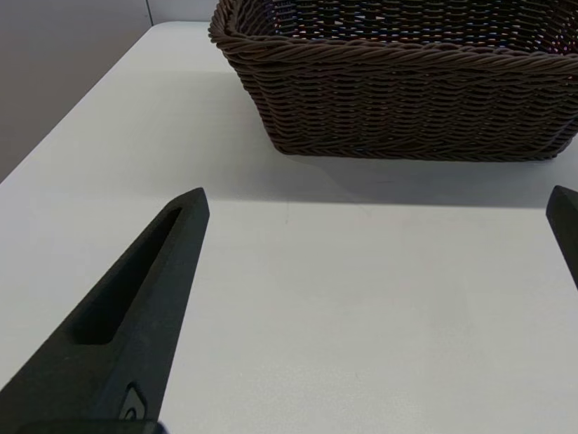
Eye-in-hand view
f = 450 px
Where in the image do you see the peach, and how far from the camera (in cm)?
not in frame
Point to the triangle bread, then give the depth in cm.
not in frame
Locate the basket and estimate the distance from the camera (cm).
column 434, row 66, 26 centimeters
